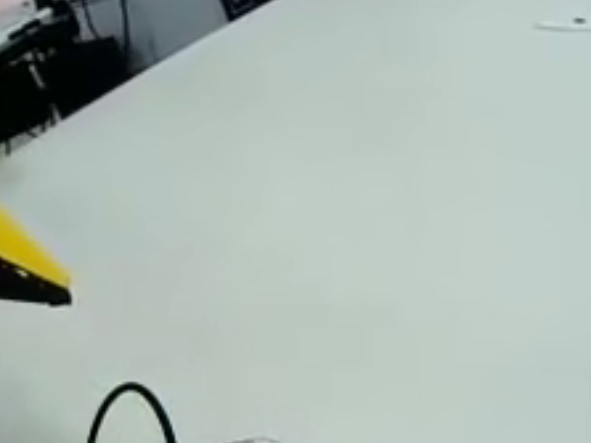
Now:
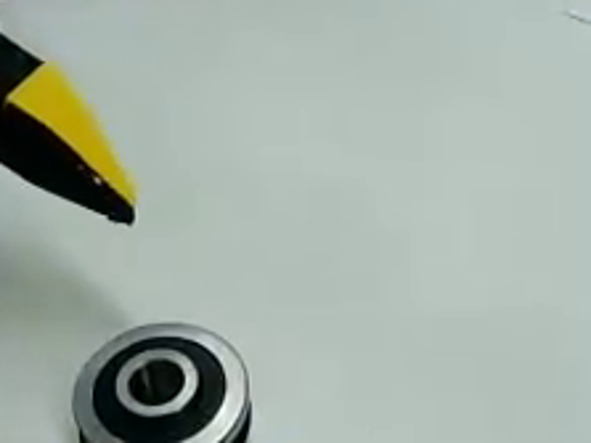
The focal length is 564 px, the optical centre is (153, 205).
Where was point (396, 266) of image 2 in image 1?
[417, 336]
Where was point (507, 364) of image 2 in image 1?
[527, 396]
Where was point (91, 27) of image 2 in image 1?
[108, 165]
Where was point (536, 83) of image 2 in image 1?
[519, 113]
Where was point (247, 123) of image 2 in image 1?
[267, 233]
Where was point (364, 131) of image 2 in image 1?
[370, 214]
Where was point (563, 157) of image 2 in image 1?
[553, 183]
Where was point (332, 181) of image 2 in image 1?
[350, 271]
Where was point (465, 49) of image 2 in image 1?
[448, 99]
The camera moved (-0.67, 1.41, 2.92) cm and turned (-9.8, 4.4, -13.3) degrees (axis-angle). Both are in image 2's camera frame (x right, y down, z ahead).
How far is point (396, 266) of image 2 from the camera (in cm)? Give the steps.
Same point in image 1: (417, 336)
Lens distortion: too large to triangulate
Depth by eye ≈ 16.8 cm
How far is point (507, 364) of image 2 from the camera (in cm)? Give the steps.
Same point in image 1: (527, 396)
Lens distortion: too large to triangulate
Depth by eye ≈ 13.0 cm
